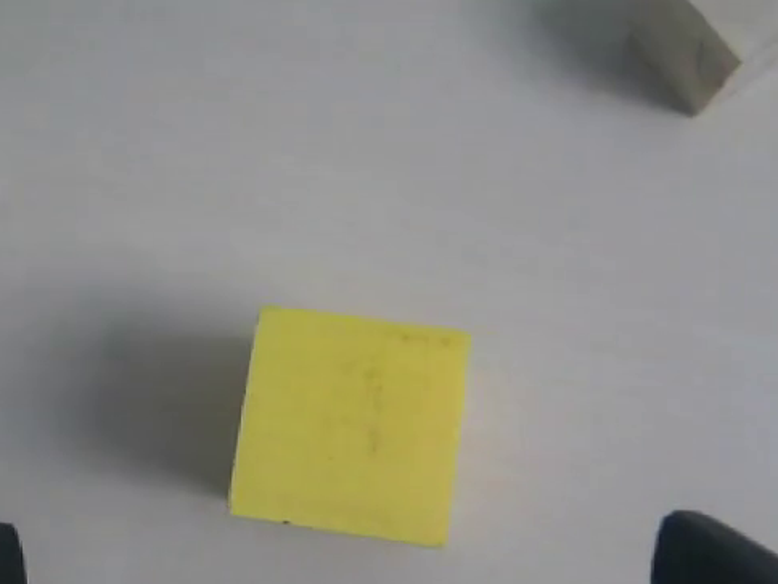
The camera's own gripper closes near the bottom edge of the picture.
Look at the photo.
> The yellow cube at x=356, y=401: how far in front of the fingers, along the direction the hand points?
~103 mm.
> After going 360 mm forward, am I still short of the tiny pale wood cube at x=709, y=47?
No.
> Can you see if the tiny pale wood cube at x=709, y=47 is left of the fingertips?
No.
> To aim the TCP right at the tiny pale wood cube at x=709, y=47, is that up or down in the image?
Up.
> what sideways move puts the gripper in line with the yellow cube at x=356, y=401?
Right: 7 mm.
